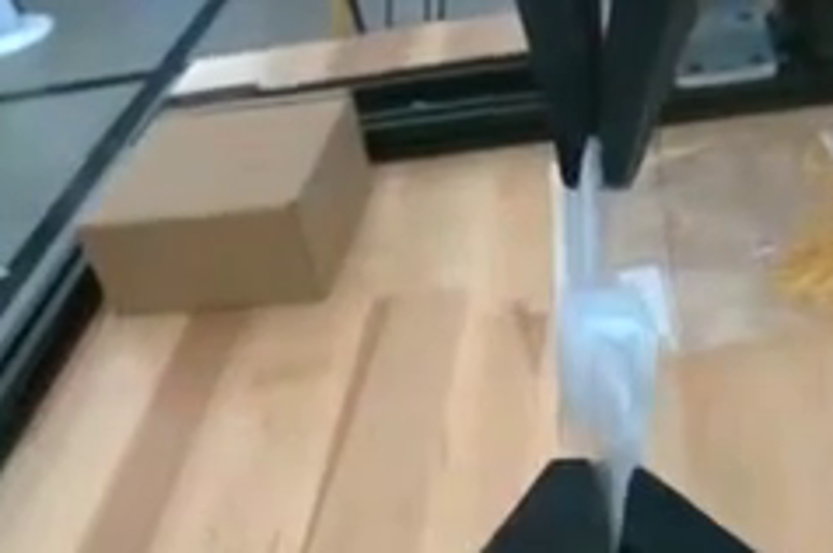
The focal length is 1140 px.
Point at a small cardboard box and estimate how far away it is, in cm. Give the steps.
Location: (225, 215)
Edges: (81, 223), (366, 192)
Span in the image = √((366 − 81)² + (223 − 192)²) = 287 px
Physical span ≈ 13.2 cm
Distance from the camera = focal length × physical span / span in the image = 1140 × 13.2 / 287 = 52.4 cm
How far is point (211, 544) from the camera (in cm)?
39.7
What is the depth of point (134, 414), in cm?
46.6
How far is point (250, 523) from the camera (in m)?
0.402
